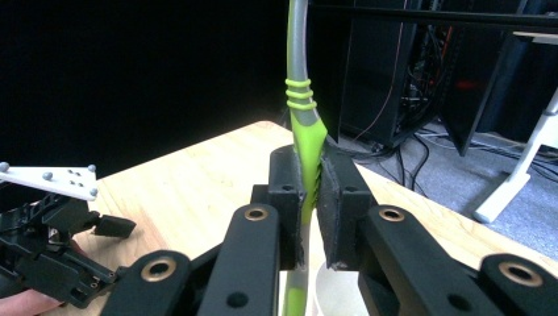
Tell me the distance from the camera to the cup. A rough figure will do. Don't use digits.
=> twenty-three centimetres
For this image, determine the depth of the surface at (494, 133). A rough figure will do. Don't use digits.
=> one hundred ninety-three centimetres
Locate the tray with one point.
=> not in the image
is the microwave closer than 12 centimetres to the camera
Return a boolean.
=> microwave not found
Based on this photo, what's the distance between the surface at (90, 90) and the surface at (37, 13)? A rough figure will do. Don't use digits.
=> eighteen centimetres
